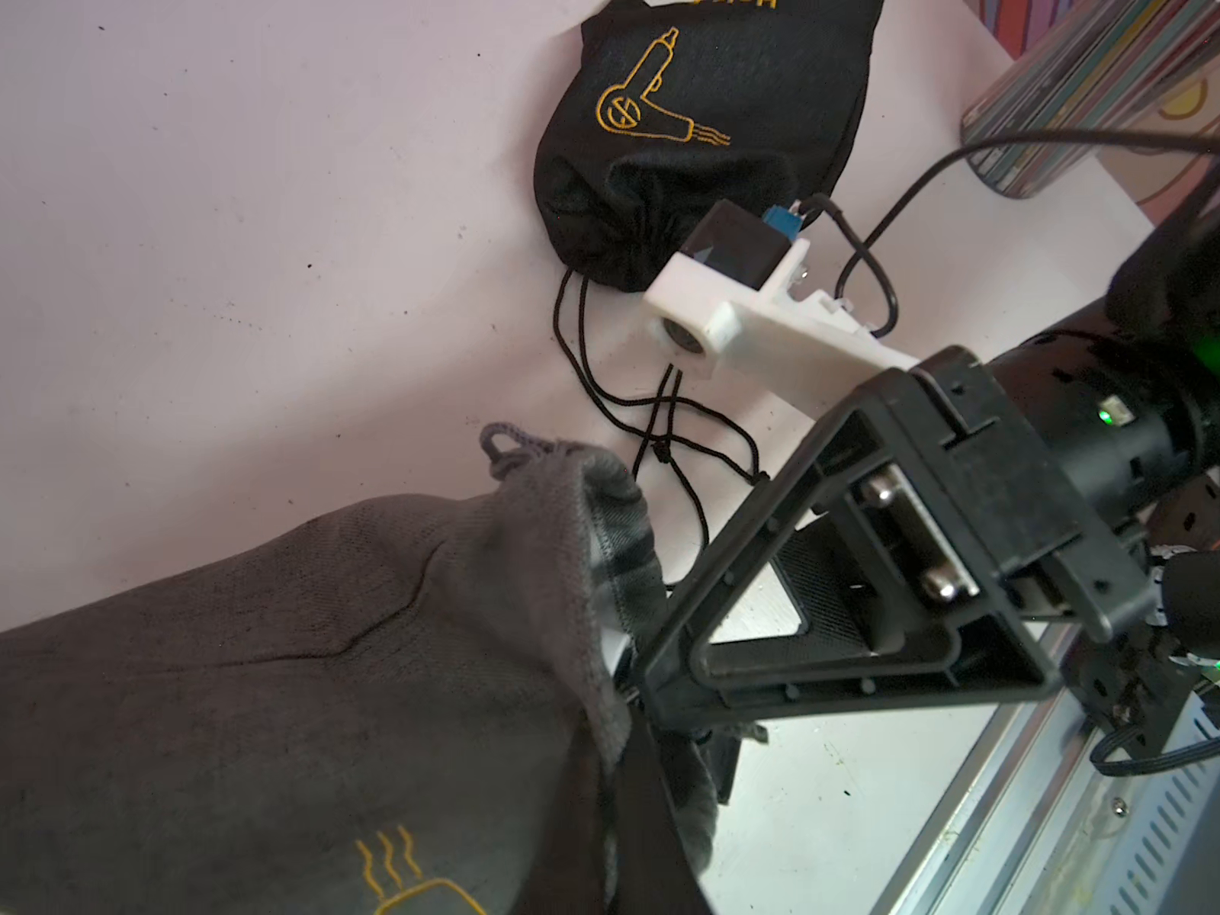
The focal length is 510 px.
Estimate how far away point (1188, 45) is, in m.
0.29
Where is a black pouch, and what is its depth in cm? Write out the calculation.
Position in the image: (711, 103)
Endpoints: (539, 146), (851, 146)
Span in pixels = 851 − 539 = 312 px
Real span ≈ 17.5 cm
Depth = focal length × real span / span in pixels = 510 × 17.5 / 312 = 28.6 cm
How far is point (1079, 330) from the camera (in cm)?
15.0
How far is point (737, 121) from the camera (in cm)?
27.8
